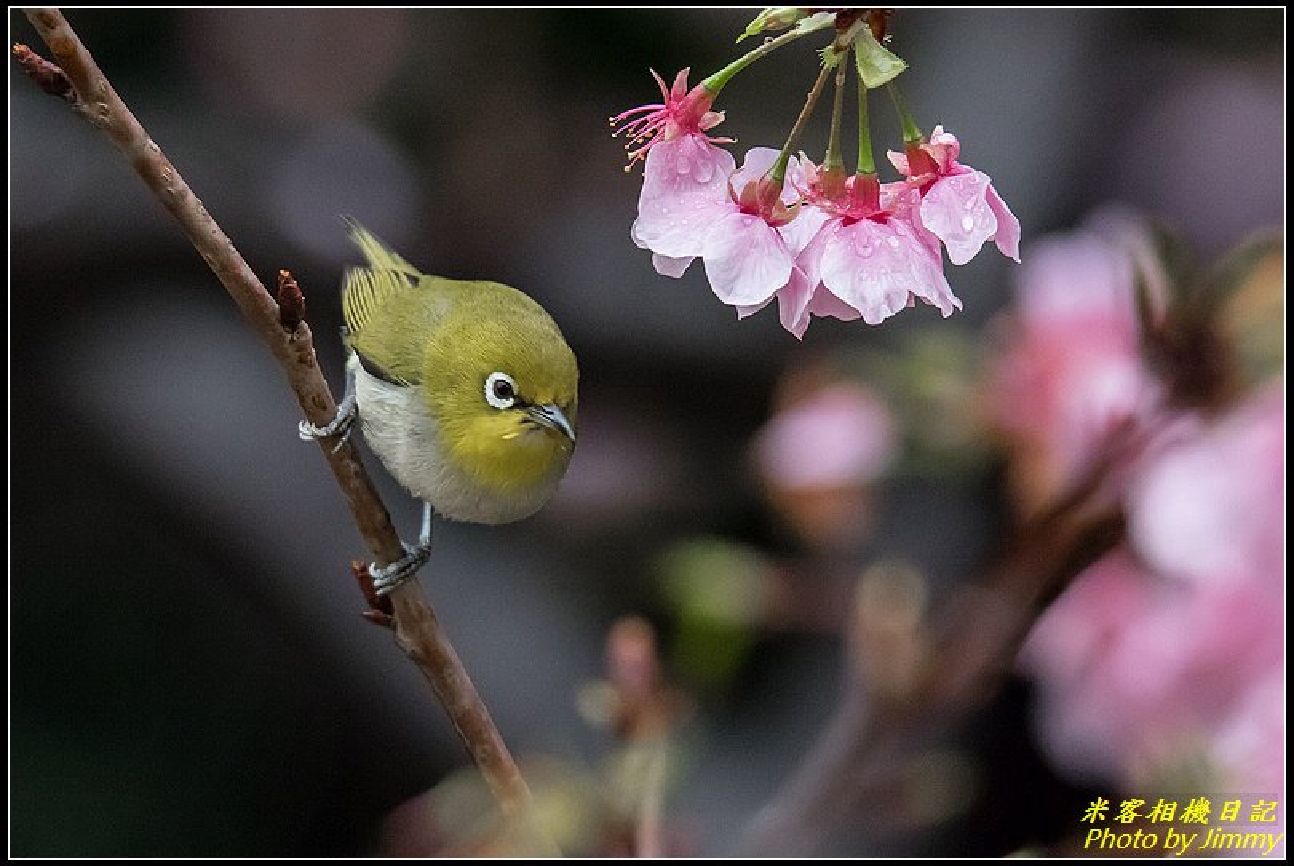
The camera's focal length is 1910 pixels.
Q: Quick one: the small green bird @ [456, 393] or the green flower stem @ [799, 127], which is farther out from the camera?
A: the small green bird
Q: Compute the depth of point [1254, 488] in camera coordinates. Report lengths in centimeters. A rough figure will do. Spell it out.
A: forty-five centimetres
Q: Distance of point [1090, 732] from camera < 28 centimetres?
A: no
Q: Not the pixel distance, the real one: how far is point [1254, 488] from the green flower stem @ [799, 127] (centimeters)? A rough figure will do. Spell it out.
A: nineteen centimetres
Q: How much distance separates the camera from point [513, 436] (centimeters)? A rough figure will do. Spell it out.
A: forty-three centimetres
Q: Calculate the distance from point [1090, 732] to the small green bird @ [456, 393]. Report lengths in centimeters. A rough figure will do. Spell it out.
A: nineteen centimetres
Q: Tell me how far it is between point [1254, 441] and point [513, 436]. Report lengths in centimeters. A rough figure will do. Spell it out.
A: seventeen centimetres
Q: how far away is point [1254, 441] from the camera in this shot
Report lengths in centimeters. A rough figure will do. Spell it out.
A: forty-five centimetres
